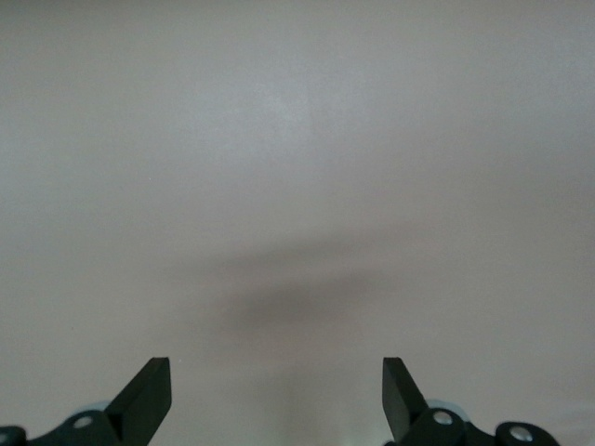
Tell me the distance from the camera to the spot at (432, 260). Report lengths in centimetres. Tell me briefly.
Roughly 61.4 centimeters from the viewpoint.
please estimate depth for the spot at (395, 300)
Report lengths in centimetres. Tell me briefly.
I'd estimate 62.4 centimeters.
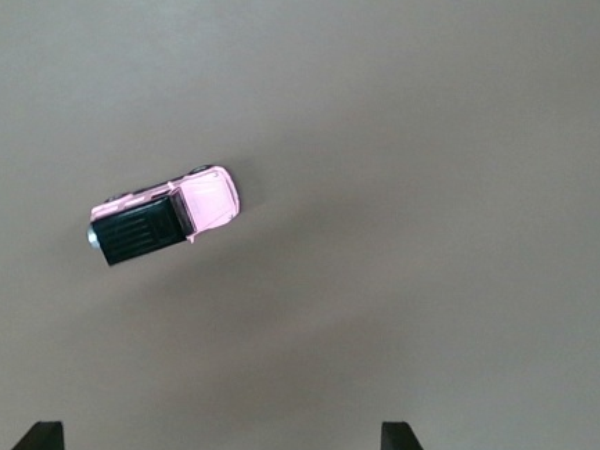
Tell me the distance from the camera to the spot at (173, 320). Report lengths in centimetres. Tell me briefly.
Roughly 51.7 centimeters from the viewpoint.
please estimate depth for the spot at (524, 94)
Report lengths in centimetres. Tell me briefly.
I'd estimate 50.9 centimeters.
